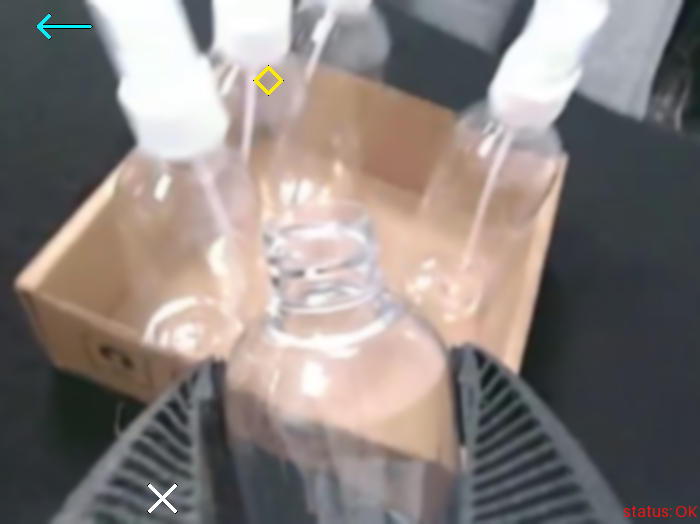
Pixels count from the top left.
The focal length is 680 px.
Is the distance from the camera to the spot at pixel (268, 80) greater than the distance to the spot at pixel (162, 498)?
yes
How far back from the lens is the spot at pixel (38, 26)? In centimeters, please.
36.6 centimetres
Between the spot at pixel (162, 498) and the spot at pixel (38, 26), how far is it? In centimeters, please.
33.9 centimetres
